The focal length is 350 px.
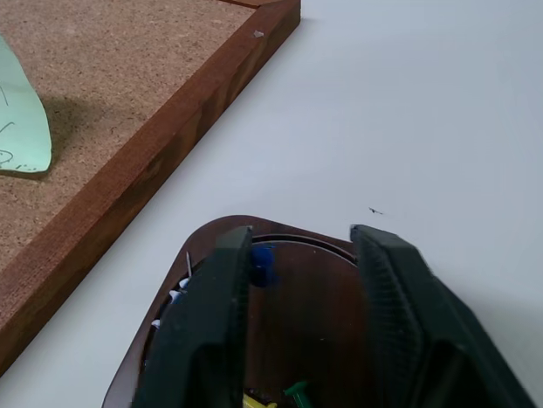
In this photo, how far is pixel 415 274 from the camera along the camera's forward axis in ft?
0.230

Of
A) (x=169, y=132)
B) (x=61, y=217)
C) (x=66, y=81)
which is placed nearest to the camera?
(x=61, y=217)

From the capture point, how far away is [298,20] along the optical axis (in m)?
0.210

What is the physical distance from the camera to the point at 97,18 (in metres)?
0.207

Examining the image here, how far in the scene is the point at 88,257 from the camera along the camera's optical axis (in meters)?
0.126

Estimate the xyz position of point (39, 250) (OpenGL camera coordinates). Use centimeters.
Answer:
(-8.3, -1.7, -12.1)

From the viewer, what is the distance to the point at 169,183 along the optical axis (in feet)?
0.491

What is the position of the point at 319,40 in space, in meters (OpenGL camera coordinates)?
(0.029, 0.096, -0.203)

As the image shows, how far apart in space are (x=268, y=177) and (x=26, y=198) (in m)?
0.100

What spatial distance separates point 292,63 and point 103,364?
16.9 cm

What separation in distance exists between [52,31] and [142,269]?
16.9 cm

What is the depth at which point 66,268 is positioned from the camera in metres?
0.120

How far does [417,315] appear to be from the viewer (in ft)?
0.203

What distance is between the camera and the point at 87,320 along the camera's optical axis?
11.9 centimetres

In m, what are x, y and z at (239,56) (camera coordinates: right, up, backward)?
(-0.016, 0.075, -0.175)

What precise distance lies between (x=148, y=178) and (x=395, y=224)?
102 millimetres

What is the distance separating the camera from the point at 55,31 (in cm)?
20.2

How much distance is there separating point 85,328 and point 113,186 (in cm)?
5.3

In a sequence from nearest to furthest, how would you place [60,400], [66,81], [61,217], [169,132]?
1. [60,400]
2. [61,217]
3. [169,132]
4. [66,81]

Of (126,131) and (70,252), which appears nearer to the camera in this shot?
(70,252)

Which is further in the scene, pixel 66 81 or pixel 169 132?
pixel 66 81

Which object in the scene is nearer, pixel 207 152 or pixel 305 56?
pixel 207 152

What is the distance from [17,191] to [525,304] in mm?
198
